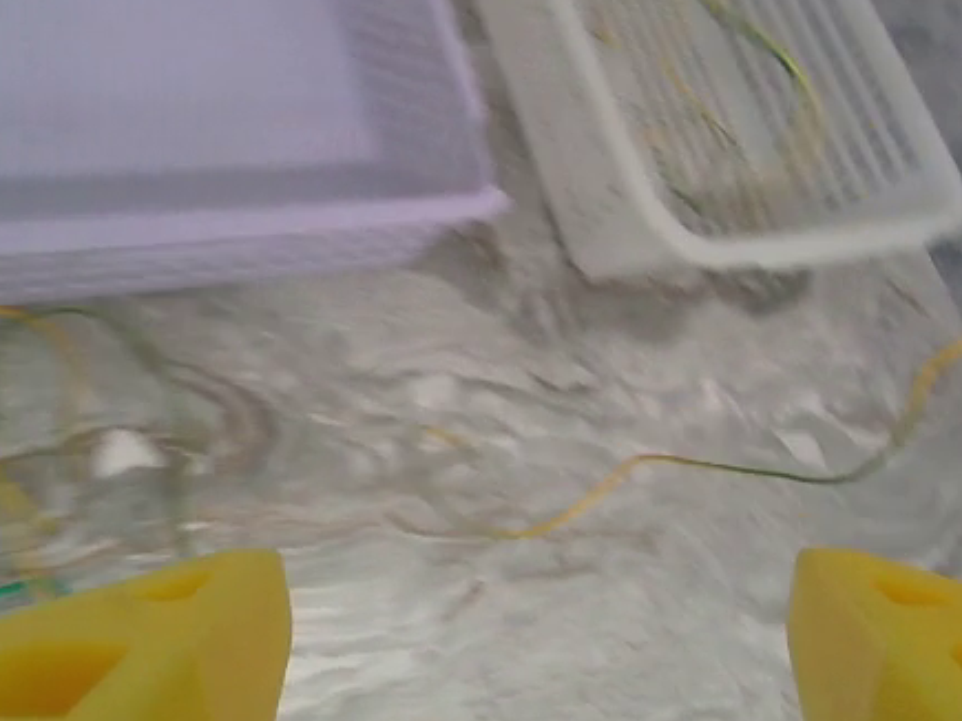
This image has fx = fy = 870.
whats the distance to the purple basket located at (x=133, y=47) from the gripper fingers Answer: It measures 0.376 m.
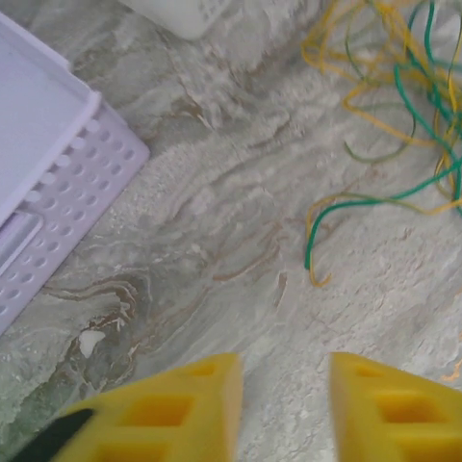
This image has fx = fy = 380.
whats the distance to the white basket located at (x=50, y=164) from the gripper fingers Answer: It measures 0.206 m.
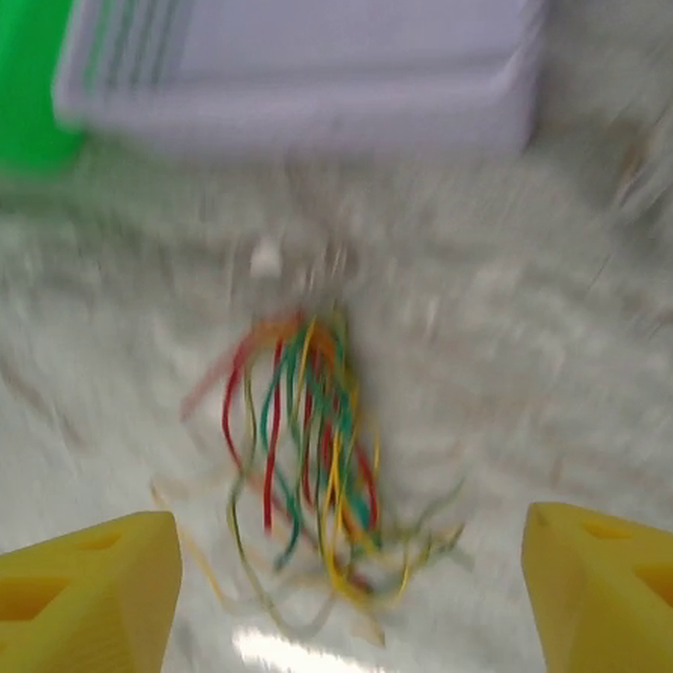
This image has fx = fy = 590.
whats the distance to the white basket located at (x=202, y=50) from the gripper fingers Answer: It measures 0.380 m.
